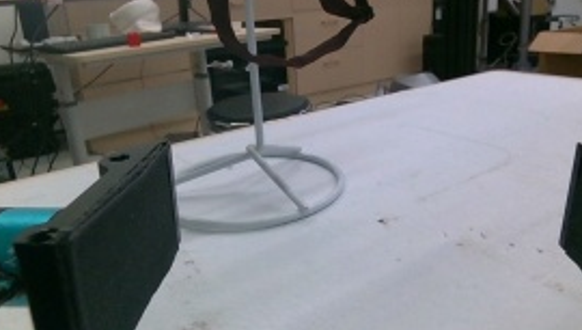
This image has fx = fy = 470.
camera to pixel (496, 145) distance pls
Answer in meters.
0.398 meters

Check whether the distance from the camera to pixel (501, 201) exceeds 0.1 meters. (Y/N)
Y

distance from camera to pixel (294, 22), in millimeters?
2978 millimeters

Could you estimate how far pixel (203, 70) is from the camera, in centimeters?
205.4 centimeters

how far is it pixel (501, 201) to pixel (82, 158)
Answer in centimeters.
171.9 centimeters

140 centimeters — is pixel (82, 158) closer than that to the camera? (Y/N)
N

